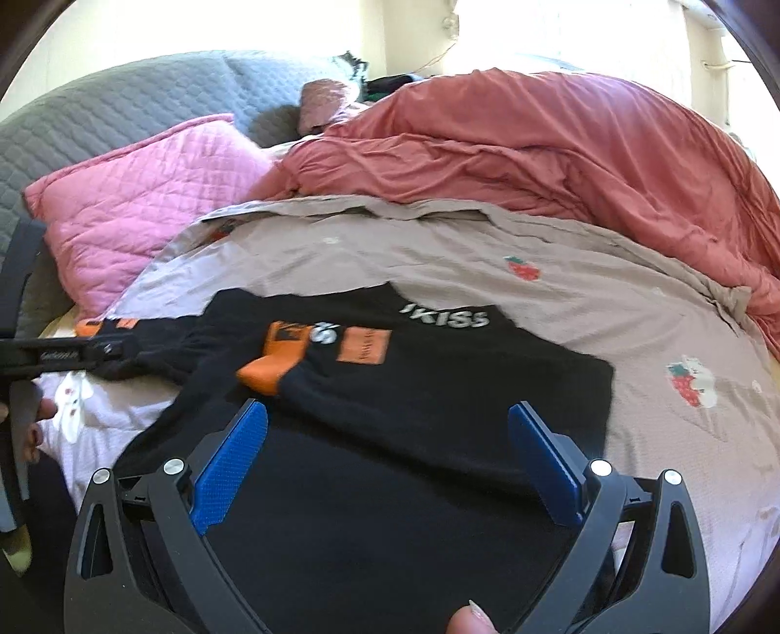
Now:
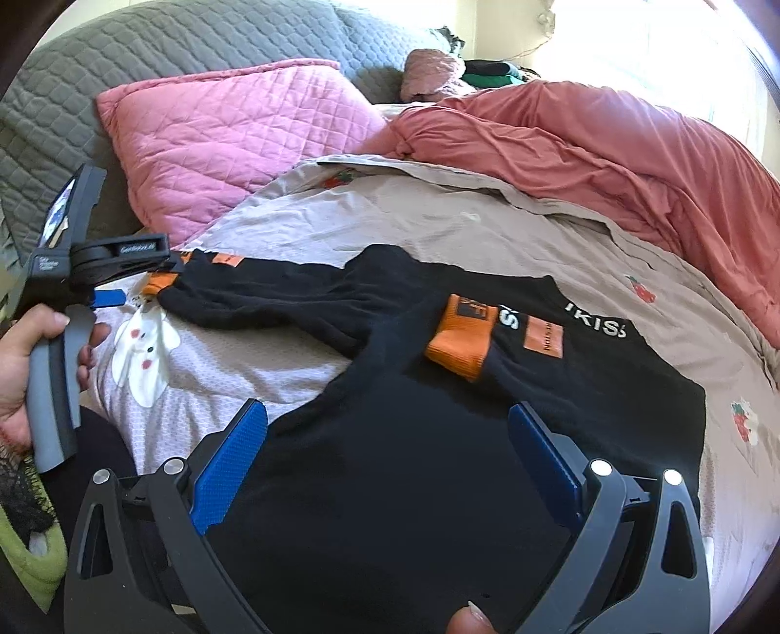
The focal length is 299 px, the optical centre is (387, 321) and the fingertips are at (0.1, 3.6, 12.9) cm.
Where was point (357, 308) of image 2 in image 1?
[190, 349]
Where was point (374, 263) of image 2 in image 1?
[215, 307]
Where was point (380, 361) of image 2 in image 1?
[202, 391]
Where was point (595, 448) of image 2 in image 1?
[407, 457]
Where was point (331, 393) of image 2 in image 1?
[162, 419]
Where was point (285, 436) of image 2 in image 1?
[135, 454]
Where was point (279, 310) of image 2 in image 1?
[139, 360]
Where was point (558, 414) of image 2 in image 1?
[357, 423]
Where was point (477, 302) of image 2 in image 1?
[297, 324]
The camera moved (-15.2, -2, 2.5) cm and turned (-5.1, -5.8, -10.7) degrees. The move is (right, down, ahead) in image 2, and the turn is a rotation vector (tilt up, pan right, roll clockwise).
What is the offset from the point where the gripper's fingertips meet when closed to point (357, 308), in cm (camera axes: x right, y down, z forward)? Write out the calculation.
Match in image 1: (190, 349)
Lens distortion: too large to triangulate
Depth by eye: about 26.0 cm
Right of the camera = (x - centre x) * depth / focal length = (357 - 387) * 26.0 / 299 = -2.6 cm
Down from the camera = (y - centre y) * depth / focal length = (308 - 321) * 26.0 / 299 = -1.1 cm
Offset = (right, down, depth) - fingertips = (-2.6, -1.1, 26.0) - (0.1, 3.6, 12.9) = (-2.7, -4.7, 13.1) cm
Would the fingertips close on that exact spot? no
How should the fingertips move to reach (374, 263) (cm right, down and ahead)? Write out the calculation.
Match in image 1: (215, 307)
Lens distortion: too large to triangulate
Depth by eye: about 30.7 cm
Right of the camera = (x - centre x) * depth / focal length = (374 - 387) * 30.7 / 299 = -1.3 cm
Down from the camera = (y - centre y) * depth / focal length = (263 - 321) * 30.7 / 299 = -6.0 cm
Offset = (right, down, depth) - fingertips = (-1.3, -6.0, 30.7) - (0.1, 3.6, 12.9) = (-1.4, -9.6, 17.8) cm
Would the fingertips close on that exact spot? no
